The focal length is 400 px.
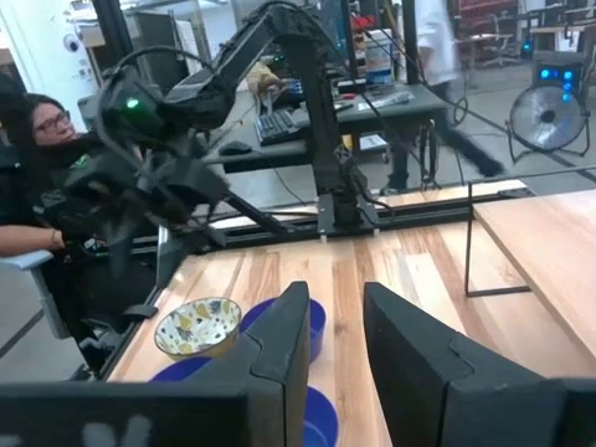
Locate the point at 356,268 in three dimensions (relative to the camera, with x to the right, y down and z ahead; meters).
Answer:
(0.102, 0.079, 0.701)

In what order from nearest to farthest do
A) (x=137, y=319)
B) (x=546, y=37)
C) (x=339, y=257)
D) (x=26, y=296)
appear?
(x=137, y=319) → (x=339, y=257) → (x=26, y=296) → (x=546, y=37)

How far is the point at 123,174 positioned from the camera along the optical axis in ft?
1.348

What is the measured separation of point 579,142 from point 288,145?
317.0 cm

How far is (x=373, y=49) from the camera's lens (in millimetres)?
1534

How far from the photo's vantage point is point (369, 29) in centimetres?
152.3

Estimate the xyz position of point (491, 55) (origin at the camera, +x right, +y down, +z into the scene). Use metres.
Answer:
(1.965, -1.712, 4.082)

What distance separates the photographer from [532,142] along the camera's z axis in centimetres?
340.8

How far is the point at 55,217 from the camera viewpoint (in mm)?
873

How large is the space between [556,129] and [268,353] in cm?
395.3

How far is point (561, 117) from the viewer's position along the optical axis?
3.252m

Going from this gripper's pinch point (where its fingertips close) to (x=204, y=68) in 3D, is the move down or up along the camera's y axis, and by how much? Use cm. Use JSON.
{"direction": "up", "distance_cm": 21.7}

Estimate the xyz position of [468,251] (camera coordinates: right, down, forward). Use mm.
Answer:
(237, 39, 557)

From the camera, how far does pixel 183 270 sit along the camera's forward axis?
2.628 feet

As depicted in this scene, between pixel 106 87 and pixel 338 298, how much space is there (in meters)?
0.428

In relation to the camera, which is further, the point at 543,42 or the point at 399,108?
the point at 543,42

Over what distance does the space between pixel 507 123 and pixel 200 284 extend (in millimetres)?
3577

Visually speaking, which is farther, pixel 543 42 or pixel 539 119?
pixel 543 42

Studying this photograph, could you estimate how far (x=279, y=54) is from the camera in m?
0.668

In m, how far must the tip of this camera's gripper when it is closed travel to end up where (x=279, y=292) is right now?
0.577

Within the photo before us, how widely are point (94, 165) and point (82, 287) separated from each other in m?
0.667

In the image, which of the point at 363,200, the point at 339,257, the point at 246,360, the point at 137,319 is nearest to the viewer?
the point at 246,360

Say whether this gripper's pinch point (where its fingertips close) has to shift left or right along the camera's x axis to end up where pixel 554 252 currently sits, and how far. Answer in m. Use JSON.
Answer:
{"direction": "right", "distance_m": 0.244}

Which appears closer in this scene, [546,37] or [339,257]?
[339,257]

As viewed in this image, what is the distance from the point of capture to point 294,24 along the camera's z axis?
60.7cm

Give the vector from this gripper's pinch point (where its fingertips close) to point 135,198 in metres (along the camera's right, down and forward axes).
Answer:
(-0.182, -0.046, 0.314)

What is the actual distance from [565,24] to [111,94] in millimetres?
4438
